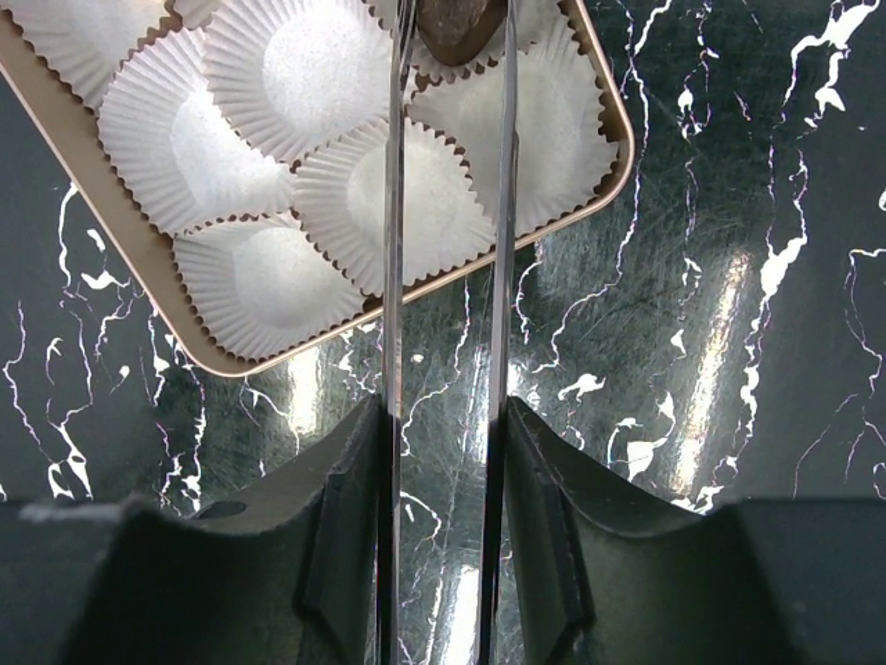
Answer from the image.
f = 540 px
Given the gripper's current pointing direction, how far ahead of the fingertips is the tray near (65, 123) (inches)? 4.3 in
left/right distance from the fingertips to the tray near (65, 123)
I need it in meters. Left: 0.140 m
